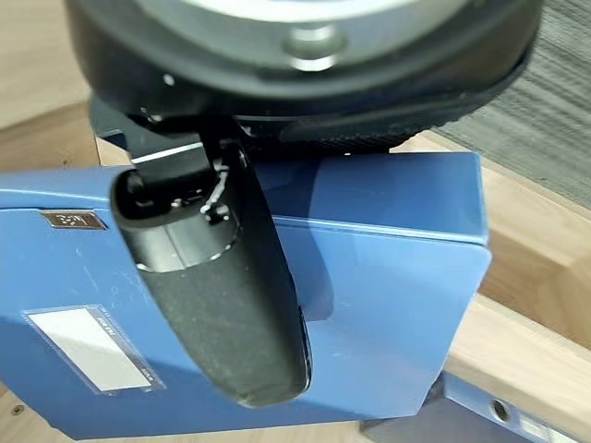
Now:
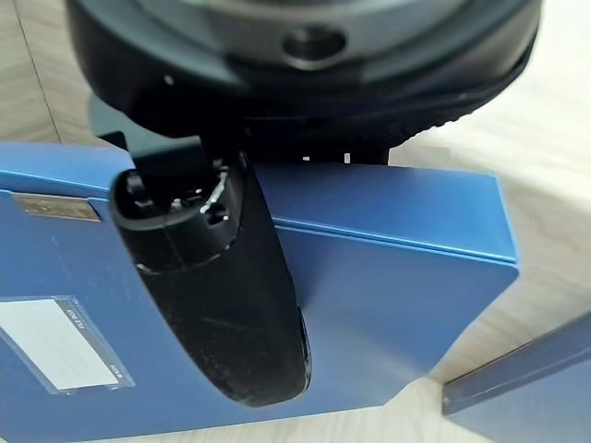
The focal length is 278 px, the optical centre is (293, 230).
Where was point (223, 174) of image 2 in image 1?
on the gripper
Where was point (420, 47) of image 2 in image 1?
on the gripper
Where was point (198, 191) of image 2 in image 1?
on the gripper
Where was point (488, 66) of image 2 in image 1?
on the gripper
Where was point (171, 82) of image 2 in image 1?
on the gripper
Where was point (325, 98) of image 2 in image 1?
on the gripper
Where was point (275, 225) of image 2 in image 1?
on the gripper
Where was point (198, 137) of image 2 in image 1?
on the gripper
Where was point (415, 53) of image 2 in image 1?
on the gripper
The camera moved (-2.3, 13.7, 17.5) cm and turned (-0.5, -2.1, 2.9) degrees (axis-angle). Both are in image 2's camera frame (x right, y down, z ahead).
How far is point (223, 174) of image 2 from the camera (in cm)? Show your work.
Same point in image 1: it moves with the camera, so can't triangulate
Depth ≈ 5.2 cm
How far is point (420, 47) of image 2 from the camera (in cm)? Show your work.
Same point in image 1: it moves with the camera, so can't triangulate
Depth ≈ 4.4 cm
